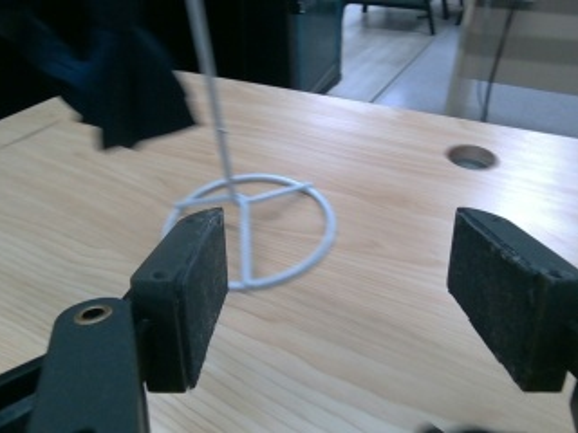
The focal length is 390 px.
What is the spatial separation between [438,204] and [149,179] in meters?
0.27

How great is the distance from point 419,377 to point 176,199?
0.25 m

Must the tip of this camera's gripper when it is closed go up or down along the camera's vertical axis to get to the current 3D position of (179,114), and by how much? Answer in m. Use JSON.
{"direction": "up", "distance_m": 0.056}

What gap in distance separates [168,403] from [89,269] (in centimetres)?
13.1

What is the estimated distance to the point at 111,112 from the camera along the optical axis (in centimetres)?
17.9

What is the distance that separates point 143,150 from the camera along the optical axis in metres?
0.43

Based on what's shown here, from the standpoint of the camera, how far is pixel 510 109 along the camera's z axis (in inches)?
75.02

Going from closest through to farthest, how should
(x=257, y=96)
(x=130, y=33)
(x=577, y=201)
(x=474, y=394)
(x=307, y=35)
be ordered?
(x=130, y=33) → (x=474, y=394) → (x=577, y=201) → (x=257, y=96) → (x=307, y=35)

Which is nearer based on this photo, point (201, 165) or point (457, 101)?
point (201, 165)

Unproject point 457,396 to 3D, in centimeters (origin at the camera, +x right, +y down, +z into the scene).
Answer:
(9.2, 9.7, 20.7)

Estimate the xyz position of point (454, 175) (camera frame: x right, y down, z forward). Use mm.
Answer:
(157, -39, 364)

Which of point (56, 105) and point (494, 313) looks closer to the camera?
point (494, 313)

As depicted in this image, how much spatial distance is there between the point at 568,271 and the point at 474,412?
0.17m

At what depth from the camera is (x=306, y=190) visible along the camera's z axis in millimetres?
352

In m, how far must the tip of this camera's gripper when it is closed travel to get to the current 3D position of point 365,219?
0.22

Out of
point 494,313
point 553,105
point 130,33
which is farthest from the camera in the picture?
point 553,105

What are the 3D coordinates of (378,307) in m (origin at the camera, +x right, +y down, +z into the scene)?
(0.059, 0.060, 0.255)

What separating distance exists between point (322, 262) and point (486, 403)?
0.14 m

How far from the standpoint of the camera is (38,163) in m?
0.42

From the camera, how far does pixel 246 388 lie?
0.22 meters

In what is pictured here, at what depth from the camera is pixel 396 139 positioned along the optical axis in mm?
421

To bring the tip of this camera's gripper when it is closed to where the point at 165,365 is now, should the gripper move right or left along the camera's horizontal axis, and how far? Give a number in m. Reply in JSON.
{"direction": "left", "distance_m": 0.037}

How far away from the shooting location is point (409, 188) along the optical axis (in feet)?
1.16

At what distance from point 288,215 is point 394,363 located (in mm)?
151

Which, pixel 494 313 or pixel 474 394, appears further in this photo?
pixel 474 394

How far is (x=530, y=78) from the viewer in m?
1.27

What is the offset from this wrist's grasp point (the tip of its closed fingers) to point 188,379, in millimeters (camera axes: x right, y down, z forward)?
(-33, 24, -39)
